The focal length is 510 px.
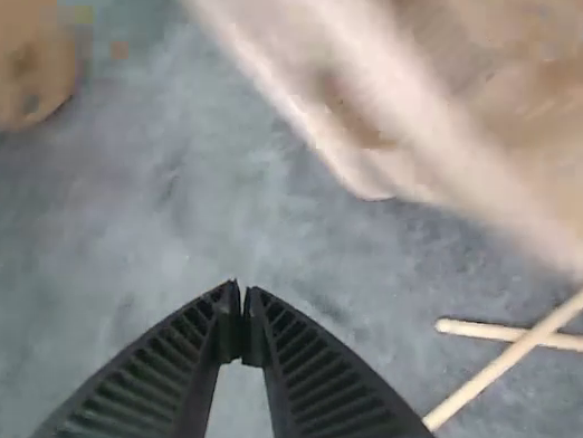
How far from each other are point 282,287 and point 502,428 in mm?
109

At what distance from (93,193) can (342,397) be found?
0.526 feet

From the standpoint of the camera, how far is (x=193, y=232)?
216mm

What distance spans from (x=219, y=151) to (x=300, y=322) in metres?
0.115

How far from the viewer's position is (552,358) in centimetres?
21.7

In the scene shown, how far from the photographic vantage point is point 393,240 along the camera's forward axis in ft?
0.706

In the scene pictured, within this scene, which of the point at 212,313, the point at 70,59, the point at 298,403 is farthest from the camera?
the point at 70,59

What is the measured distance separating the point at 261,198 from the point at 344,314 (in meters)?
0.061

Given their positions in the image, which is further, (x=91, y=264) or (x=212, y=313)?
(x=91, y=264)

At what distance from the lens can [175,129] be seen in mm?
212

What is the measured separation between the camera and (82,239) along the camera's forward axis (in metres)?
0.216

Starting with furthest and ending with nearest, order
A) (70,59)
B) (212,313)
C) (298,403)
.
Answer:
(70,59) → (212,313) → (298,403)

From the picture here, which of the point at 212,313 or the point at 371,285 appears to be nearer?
the point at 212,313

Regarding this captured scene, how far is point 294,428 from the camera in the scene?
8.5 centimetres

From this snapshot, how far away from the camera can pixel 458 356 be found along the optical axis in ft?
0.715

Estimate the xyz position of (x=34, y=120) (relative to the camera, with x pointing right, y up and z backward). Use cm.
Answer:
(-10.1, 3.9, -19.6)

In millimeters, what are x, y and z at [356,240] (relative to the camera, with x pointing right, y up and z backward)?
(27, -9, -215)

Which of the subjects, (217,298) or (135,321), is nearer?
(217,298)

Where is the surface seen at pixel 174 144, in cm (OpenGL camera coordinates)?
(-5.0, 3.2, -21.3)

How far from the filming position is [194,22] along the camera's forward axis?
0.205 meters

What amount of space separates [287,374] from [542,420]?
0.169 metres

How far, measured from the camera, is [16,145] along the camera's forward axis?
215mm

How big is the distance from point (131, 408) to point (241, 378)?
138 mm
